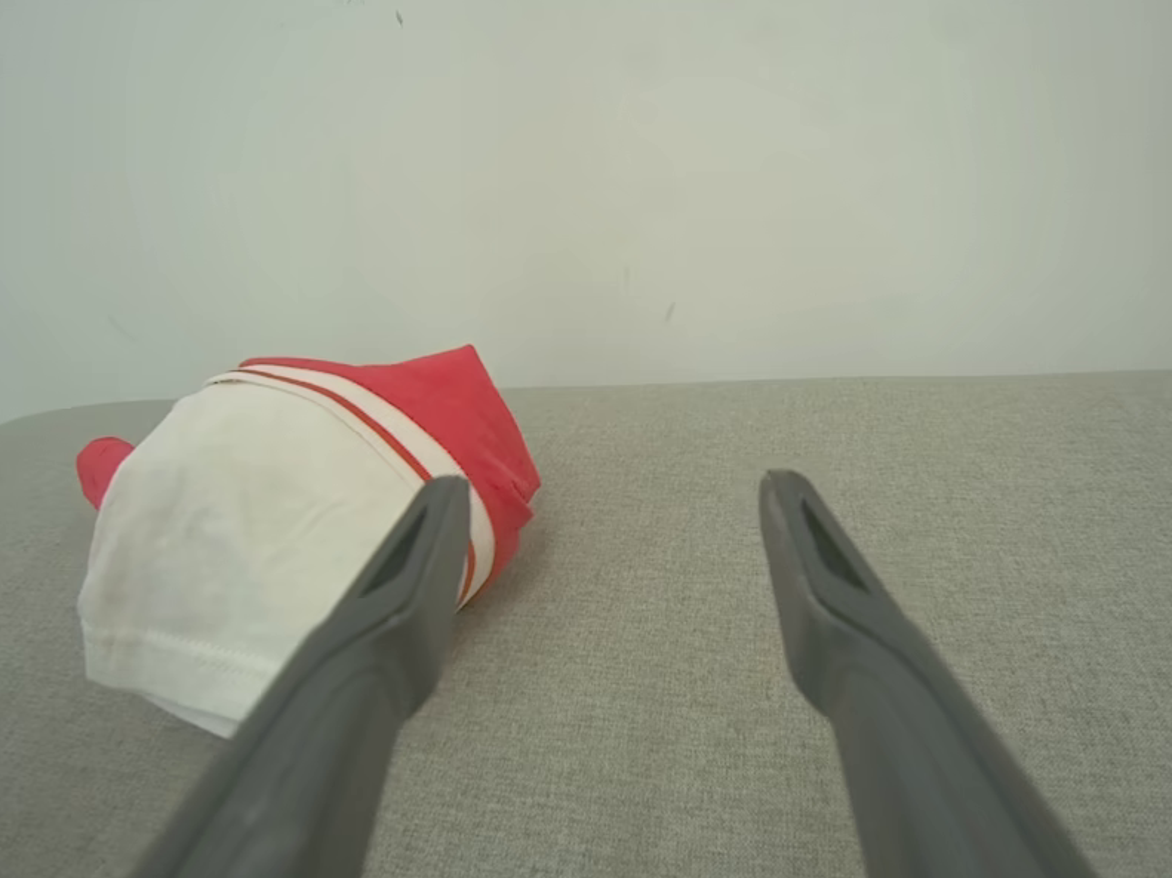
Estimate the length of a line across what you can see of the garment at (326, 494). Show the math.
Actual span ~ 15.4 cm
Edges: (82, 632), (500, 397)
Span in the image = sqrt((500 - 82)**2 + (632 - 397)**2) = 480 px
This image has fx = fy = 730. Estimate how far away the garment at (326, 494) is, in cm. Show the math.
Distance from the camera = focal length * actual span / span in the image = 730 * 15.4 / 480 = 23.4 cm
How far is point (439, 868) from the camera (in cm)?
19.8
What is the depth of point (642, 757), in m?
0.218
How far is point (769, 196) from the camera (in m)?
0.576
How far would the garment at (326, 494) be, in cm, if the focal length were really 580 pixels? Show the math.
Distance from the camera = focal length * actual span / span in the image = 580 * 15.4 / 480 = 18.6 cm
